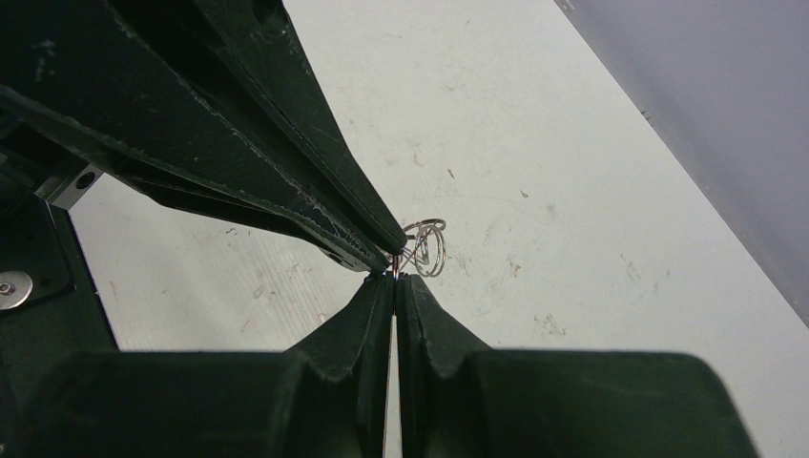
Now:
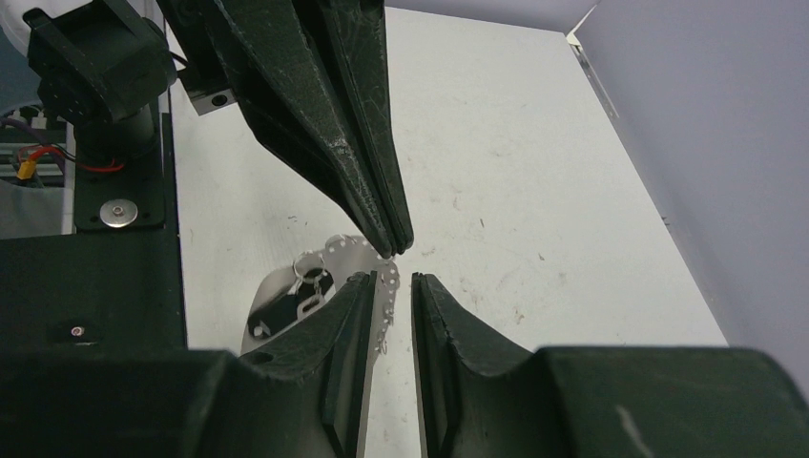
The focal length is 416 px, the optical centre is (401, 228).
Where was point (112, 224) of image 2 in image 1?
[3, 307]
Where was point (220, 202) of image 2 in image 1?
[138, 238]
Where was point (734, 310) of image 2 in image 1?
[732, 194]
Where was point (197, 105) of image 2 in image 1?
moved
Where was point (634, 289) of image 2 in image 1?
[629, 201]
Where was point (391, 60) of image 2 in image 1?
[301, 5]
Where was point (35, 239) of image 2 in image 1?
out of view
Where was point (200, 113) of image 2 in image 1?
moved
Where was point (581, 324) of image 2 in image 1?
[582, 256]
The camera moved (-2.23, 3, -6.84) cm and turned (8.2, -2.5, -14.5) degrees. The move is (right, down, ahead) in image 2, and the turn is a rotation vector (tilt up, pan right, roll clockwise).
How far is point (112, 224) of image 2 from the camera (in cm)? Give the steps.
In image 1: (3, 307)
Lens distortion: small
Without the rotation = (3, 307) rotated by (-8.2, 2.5, 14.5) degrees = (15, 266)
Shift in x = 15 - 112 = -97 px
Pixels from centre = 15 - 401 = -386 px
Depth = (focal length * move right - pixels from centre * move ahead) / shift = (416 * (-2.23) - (-386) * (-6.84)) / (-97) = (-927.68 - 2640.24) / (-97) = -3567.92 / (-97) = 36.8 cm
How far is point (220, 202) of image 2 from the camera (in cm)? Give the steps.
In image 1: (138, 238)
Lens distortion: small
Without the rotation = (138, 238) rotated by (-8.2, 2.5, 14.5) degrees = (160, 234)
Shift in x = 160 - 220 = -60 px
Pixels from centre = 160 - 401 = -241 px
Depth = (focal length * move right - pixels from centre * move ahead) / shift = (416 * (-2.23) - (-241) * (-6.84)) / (-60) = (-927.68 - 1648.44) / (-60) = -2576.12 / (-60) = 42.9 cm
